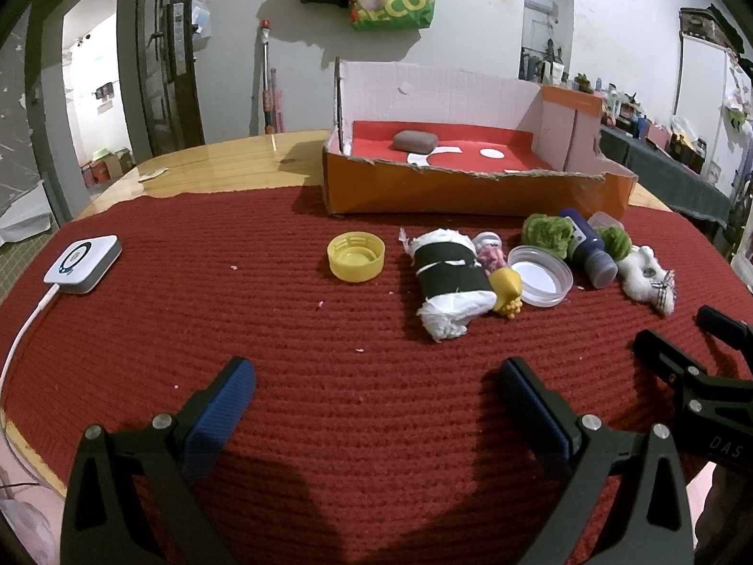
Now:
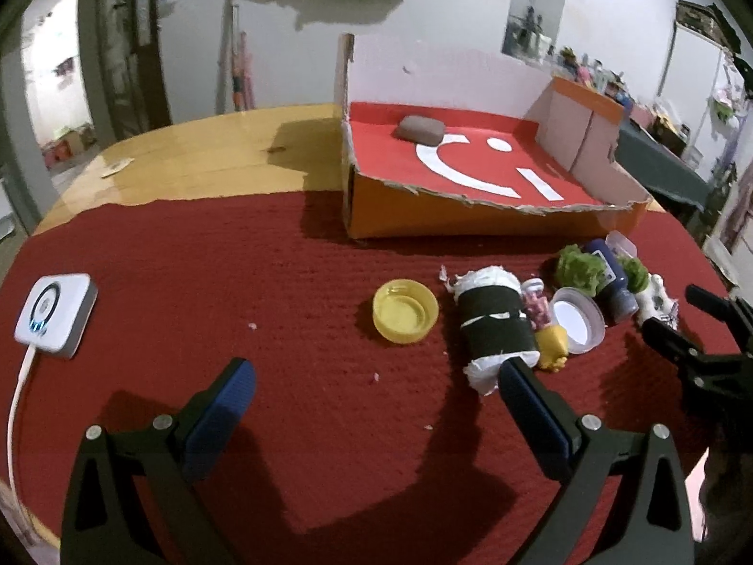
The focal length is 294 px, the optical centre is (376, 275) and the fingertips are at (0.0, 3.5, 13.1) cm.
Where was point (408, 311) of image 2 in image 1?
[361, 257]
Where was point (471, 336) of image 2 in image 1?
[424, 281]
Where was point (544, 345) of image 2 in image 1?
[494, 285]
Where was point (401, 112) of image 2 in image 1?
[398, 128]
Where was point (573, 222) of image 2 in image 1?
[545, 198]
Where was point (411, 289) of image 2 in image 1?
[368, 241]
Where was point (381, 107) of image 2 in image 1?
[379, 124]
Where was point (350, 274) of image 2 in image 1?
[323, 236]
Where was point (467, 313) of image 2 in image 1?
[422, 264]
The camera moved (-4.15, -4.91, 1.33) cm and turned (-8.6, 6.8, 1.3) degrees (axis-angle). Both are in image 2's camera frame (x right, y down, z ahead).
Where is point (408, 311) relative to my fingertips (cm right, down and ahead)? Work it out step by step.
Match in image 1: (361, 257)
Lens distortion: small
Corrected for the turn = (361, 257) rotated by (8.6, -6.8, -1.3) degrees = (324, 212)
Disparity in y = 212 - 311 = -99 px
Pixels from centre = 212 - 275 = -63 px
Depth = (focal length × move down - pixels from centre × move ahead) / disparity = (294 × (-4.91) - (-63) × 1.33) / (-99) = (-1443.54 - (-83.79)) / (-99) = -1359.75 / (-99) = 13.7 cm
Right of the camera = (x - centre x) × depth / focal length = (408 - 376) × 13.7 / 294 = 1.5 cm
Down from the camera = (y - centre y) × depth / focal length = (311 - 275) × 13.7 / 294 = 1.7 cm
Offset = (right, down, depth) - fingertips = (1.5, 1.7, 13.7) - (0.0, 3.5, 13.1) = (1.5, -1.8, 0.6) cm
Between the fingers? maybe
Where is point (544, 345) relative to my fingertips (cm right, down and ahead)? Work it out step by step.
Match in image 1: (494, 285)
Lens distortion: too large to triangulate
Depth by eye ≈ 12.2 cm
Right of the camera ≈ 8.1 cm
Down from the camera ≈ 3.4 cm
Offset = (right, down, depth) - fingertips = (8.1, 3.4, 12.2) - (0.0, 3.5, 13.1) = (8.1, -0.1, -0.9) cm
Between the fingers? no
